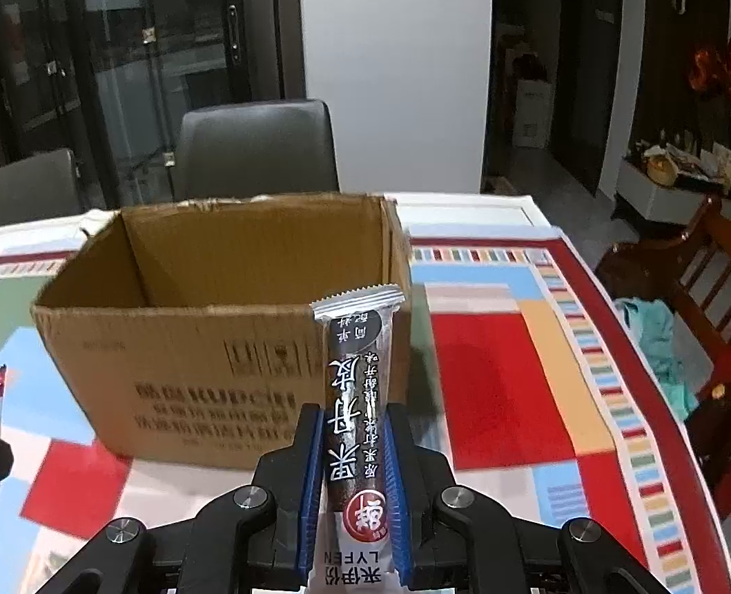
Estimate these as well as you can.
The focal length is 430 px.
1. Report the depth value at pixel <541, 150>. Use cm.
Pixel <541, 150> sits about 327.8 cm away.
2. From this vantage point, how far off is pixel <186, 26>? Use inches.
It's 46.4 in away.
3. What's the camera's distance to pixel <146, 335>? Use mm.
It's roughly 205 mm from the lens.
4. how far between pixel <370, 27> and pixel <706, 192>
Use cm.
It comes to 195.3 cm.
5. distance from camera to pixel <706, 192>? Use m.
1.718 m from the camera.
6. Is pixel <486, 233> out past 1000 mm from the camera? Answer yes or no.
no
